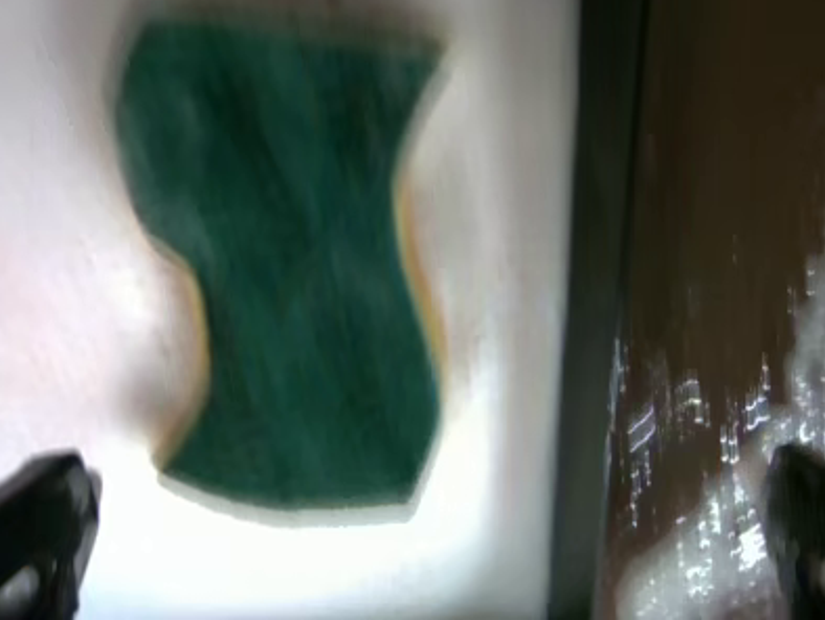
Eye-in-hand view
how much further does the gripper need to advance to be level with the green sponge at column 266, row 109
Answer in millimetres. I'd say 66 millimetres.
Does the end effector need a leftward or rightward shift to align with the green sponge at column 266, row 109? Looks like left.
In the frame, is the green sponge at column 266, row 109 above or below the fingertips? The green sponge at column 266, row 109 appears above the fingertips in the frame.
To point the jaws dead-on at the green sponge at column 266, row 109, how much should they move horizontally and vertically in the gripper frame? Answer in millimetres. Move the gripper 33 millimetres left and 36 millimetres up.
